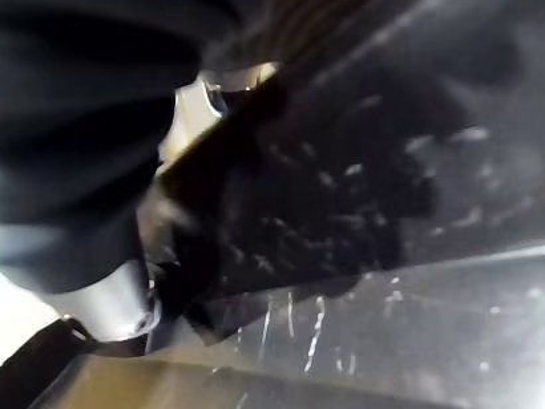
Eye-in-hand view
Depth of pixel [362, 368] from the viewer? No need to be exact. Use a full sentence.
The distance between the lens and pixel [362, 368] is 71 millimetres.
From the camera's point of view, is pixel [367, 203] more than 100 millimetres away? (yes/no)
no
camera to pixel [80, 194] distance pls
No need to be exact. Use a full sentence.
Measured from the camera, pixel [80, 194] is 65 millimetres away.
Not the pixel distance, the real one: how far is pixel [355, 27] from pixel [328, 7]? No need to be exact. Use a full sentence.
In the real scene, pixel [355, 27] and pixel [328, 7] are separated by 14 millimetres, point to point.
Looking at this photo, what's the depth of pixel [328, 7]? No need to be exact. Use a full sentence.
Relative to the camera, pixel [328, 7] sits at a depth of 76 millimetres.
Based on this photo, what's the distance between pixel [362, 368] and pixel [80, 194]? No need to be exact. Use a full sentence.
The Euclidean distance from pixel [362, 368] to pixel [80, 194] measures 54 millimetres.
Determine whether pixel [348, 96] is positioned at a distance of less than 40 millimetres from the camera. (yes/no)
no
